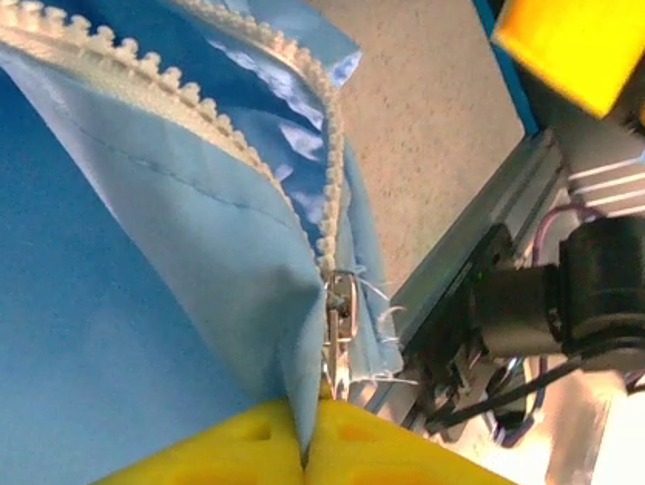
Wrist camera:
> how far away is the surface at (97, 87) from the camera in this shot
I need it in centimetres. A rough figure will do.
about 9 centimetres
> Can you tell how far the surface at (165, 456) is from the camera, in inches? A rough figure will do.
about 3 inches
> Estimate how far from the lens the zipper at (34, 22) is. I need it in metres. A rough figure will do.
about 0.08 metres
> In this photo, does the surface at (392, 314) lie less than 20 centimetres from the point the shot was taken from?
no
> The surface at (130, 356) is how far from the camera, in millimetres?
about 232 millimetres
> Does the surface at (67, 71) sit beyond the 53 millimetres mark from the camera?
yes
